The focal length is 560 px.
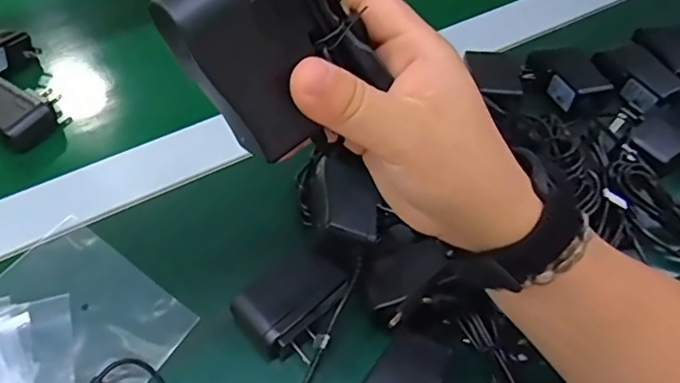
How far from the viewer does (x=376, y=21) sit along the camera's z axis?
0.719 feet

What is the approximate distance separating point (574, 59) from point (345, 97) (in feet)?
1.212

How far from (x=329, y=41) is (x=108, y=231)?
330 mm

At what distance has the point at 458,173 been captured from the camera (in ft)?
0.708

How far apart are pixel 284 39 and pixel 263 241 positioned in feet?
0.964

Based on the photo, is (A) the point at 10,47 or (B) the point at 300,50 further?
(A) the point at 10,47

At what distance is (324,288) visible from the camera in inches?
14.51

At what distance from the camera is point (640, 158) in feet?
1.426

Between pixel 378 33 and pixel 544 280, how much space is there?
0.413ft

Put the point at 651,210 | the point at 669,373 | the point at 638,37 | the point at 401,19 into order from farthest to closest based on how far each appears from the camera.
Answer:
the point at 638,37 > the point at 651,210 > the point at 669,373 > the point at 401,19

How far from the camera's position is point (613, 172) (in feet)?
1.419

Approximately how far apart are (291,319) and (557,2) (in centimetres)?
117.0

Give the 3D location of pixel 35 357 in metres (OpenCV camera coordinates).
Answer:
(-0.195, 0.106, 0.349)

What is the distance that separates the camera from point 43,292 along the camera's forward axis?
1.218 feet

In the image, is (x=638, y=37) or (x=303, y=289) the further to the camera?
(x=638, y=37)

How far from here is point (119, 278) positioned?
0.382 m

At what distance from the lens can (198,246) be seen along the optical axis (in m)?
0.467

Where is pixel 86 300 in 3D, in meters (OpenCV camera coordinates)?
(-0.173, 0.074, 0.372)

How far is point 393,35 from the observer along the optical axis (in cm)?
21.9

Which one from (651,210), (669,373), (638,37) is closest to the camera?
(669,373)

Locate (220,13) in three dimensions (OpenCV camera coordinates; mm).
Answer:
(-39, -57, 173)

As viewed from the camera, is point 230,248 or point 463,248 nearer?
point 463,248

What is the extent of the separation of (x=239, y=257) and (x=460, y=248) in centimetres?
25.3
